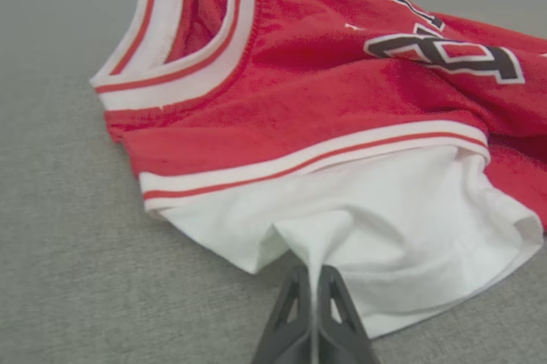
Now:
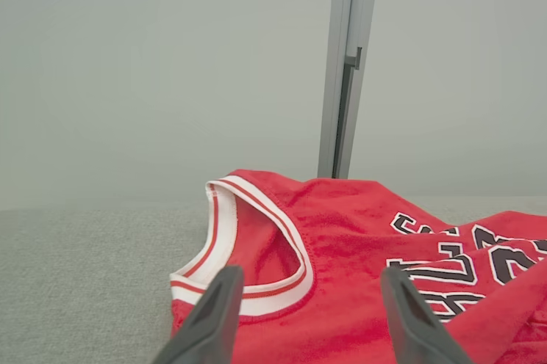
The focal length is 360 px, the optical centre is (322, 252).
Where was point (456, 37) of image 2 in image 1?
out of view
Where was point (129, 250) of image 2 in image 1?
out of view
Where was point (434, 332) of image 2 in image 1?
on the gripper
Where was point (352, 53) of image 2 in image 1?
out of view
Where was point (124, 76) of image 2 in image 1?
out of view
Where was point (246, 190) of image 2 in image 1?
out of view
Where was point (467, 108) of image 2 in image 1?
out of view
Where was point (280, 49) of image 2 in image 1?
out of view
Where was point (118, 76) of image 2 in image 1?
out of view
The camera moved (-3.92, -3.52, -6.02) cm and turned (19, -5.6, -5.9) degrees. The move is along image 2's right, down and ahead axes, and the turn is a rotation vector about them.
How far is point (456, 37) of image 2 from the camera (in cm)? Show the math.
Match in image 1: out of view, so can't triangulate
Depth by eye ≈ 60.7 cm
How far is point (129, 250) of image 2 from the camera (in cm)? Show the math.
Match in image 1: out of view, so can't triangulate
Depth by eye ≈ 30.3 cm
